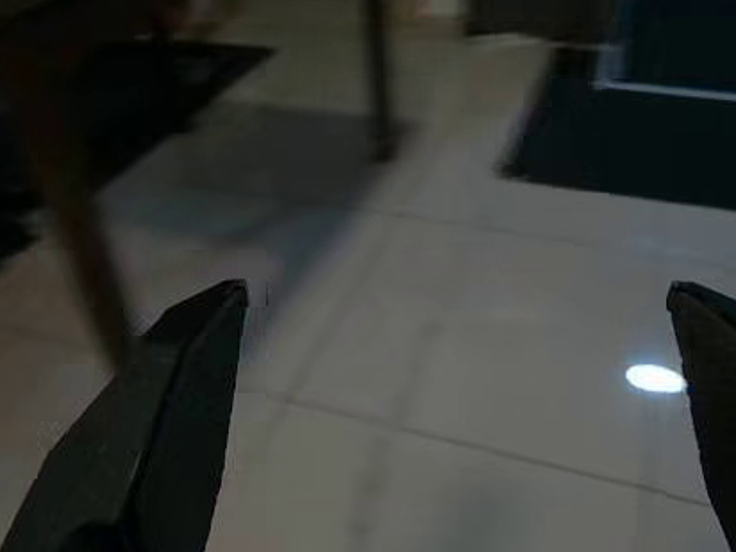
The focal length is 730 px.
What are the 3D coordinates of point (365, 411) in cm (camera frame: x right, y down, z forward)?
(-0.2, 20.4, 112.6)

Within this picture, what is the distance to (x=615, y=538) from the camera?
93.8cm

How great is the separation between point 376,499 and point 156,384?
969mm

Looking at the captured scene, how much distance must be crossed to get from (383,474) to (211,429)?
97.7 cm

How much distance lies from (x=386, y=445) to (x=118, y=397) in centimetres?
101.7

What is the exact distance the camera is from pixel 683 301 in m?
0.10

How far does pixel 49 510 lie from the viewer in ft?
0.23

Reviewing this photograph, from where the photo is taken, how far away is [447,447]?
1.06 metres

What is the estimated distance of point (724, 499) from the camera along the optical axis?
3.64 inches

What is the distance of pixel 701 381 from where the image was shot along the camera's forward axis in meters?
0.10

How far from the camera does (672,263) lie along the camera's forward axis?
1.33 meters

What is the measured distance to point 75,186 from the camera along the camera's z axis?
80.6cm

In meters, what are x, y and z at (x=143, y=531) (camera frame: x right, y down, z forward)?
(-0.021, 0.024, 0.072)

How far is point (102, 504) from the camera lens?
70 mm

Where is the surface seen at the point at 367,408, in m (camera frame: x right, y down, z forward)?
(0.001, 0.200, 1.131)
